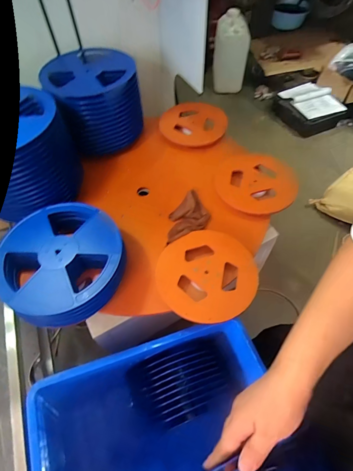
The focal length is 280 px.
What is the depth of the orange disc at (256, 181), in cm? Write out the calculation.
Opposite edges: (214, 184), (297, 184)
True size ≈ 28.6 cm
Size in pixels = 297 - 214 = 83 px
Depth = focal length × true size / size in pixels = 280 × 28.6 / 83 = 96.5 cm
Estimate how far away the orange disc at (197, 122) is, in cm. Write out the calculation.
Opposite edges: (158, 124), (227, 124)
True size ≈ 27.8 cm
Size in pixels = 227 - 158 = 69 px
Depth = focal length × true size / size in pixels = 280 × 27.8 / 69 = 112.8 cm
